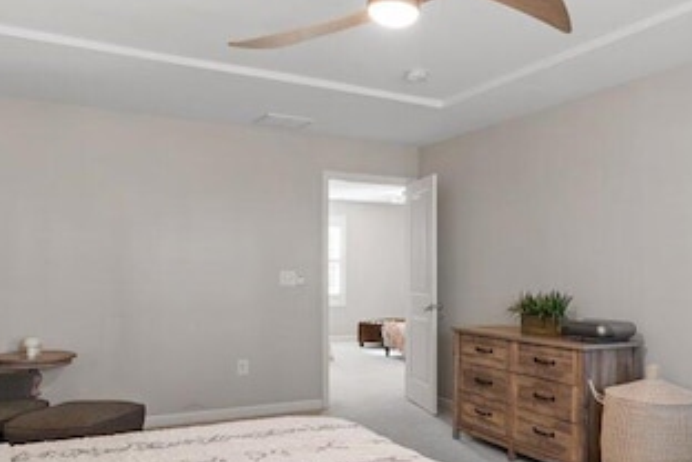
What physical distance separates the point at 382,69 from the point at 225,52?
0.91 m

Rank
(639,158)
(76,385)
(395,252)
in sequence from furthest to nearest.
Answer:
1. (395,252)
2. (76,385)
3. (639,158)

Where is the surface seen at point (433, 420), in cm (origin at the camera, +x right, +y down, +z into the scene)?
(74, 158, 561)

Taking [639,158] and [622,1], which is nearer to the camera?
[622,1]

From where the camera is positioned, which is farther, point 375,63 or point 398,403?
point 398,403

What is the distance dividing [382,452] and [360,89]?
3.01 meters

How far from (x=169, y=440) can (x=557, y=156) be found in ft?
10.8

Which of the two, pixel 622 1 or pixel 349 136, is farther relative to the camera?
pixel 349 136

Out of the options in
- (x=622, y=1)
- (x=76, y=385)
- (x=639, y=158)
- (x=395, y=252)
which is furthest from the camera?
(x=395, y=252)

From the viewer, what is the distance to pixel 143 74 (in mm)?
4648

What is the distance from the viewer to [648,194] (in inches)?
154

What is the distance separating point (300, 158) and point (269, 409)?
216cm

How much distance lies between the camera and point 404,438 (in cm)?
503

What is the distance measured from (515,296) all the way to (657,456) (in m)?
2.17

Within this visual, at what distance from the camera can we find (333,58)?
423 cm

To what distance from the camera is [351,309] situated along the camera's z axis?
38.6 feet

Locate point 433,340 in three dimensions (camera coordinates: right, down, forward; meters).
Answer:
(0.79, 0.97, 5.99)

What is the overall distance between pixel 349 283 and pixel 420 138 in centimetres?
568

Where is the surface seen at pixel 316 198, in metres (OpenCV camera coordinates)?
(-0.22, -0.27, 6.27)

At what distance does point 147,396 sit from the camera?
5.64 metres

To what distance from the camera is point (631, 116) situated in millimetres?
4080

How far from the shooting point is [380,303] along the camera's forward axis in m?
11.9

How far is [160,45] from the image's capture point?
4.18 m
